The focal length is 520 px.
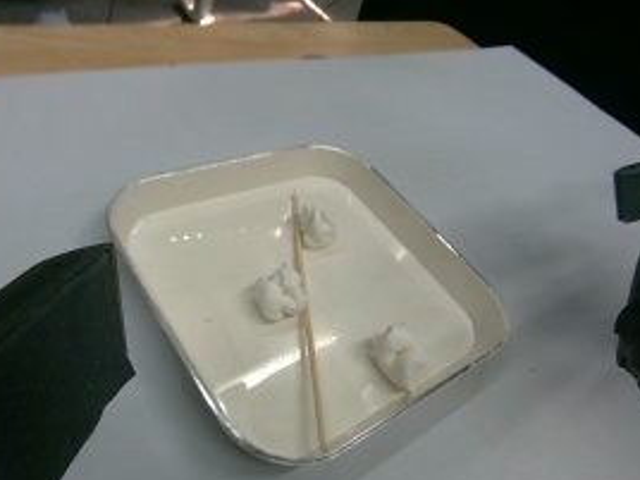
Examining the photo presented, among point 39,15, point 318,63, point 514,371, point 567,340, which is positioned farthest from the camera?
point 39,15

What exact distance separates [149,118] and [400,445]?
0.22 metres

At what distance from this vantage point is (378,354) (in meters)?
0.22

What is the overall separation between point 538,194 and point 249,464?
281 mm

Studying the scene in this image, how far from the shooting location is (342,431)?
7.81 inches

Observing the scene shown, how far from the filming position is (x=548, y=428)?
0.23 m

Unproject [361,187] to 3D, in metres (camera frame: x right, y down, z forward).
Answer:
(0.024, -0.030, 0.298)

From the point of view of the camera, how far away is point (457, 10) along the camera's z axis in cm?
118.8

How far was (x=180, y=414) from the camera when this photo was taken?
0.614 ft

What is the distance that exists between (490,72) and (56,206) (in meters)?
0.41

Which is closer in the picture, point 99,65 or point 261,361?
point 261,361

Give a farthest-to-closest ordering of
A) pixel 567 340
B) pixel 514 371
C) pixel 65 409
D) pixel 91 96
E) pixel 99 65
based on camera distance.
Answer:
pixel 99 65 → pixel 91 96 → pixel 567 340 → pixel 514 371 → pixel 65 409

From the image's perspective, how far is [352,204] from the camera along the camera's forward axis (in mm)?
296

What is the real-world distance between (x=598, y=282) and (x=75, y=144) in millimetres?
312

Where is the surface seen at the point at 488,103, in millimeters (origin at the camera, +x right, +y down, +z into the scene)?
(145, -118, 447)

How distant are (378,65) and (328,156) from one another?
0.575 ft

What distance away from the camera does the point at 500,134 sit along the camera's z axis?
1.358 ft

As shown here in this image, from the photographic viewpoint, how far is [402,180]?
1.086 feet

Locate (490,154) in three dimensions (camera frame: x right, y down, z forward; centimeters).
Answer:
(12.8, -6.4, 38.8)

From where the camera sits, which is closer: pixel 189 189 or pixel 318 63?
pixel 189 189

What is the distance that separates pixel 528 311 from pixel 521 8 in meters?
0.95

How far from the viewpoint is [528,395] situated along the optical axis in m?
0.24

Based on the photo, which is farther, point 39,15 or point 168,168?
point 39,15
